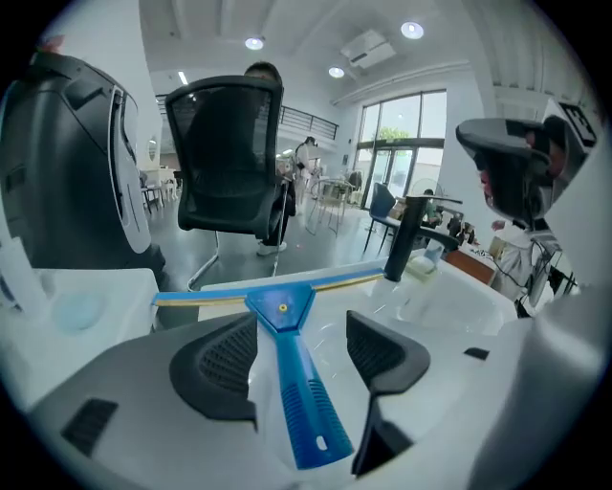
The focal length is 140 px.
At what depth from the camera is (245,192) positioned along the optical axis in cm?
59.5

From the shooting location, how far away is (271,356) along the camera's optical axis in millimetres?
137

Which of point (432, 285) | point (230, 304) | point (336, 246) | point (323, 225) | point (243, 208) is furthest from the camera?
point (323, 225)

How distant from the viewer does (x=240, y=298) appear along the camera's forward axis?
17.1 centimetres

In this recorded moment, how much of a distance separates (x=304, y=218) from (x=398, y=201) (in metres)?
3.067

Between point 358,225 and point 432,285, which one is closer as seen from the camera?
point 432,285

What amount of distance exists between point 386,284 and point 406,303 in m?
0.056

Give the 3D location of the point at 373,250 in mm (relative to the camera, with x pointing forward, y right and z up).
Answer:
(1882, 950, -104)

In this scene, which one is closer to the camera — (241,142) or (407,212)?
(407,212)

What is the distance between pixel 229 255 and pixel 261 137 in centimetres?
106.2

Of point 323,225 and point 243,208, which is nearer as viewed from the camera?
point 243,208

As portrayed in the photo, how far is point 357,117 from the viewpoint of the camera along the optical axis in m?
4.550

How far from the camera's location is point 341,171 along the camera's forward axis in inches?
224.27

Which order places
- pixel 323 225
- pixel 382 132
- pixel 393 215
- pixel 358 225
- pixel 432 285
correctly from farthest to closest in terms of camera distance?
pixel 382 132 → pixel 393 215 → pixel 358 225 → pixel 323 225 → pixel 432 285

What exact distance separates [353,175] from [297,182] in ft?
10.934

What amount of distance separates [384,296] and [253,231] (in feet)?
1.776

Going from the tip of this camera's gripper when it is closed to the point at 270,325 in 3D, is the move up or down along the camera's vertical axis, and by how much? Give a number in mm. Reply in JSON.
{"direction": "down", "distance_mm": 35}

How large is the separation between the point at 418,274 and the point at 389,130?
5919mm

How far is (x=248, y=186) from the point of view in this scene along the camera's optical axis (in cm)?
58.4

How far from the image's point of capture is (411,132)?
321.7 centimetres

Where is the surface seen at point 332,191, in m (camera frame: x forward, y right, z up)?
(2.968, 0.595, 1.088)

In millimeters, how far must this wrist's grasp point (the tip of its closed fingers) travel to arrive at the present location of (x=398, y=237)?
248

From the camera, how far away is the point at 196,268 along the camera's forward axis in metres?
0.998

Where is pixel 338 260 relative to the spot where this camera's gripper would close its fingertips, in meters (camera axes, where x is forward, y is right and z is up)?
(1.378, 0.355, -0.137)

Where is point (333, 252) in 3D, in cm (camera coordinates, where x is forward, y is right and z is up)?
(163.8, 33.1, -10.9)

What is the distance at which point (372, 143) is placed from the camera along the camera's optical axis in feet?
14.667

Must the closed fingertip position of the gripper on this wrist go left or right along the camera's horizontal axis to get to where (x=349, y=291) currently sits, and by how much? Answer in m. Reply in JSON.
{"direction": "right", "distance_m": 0.073}
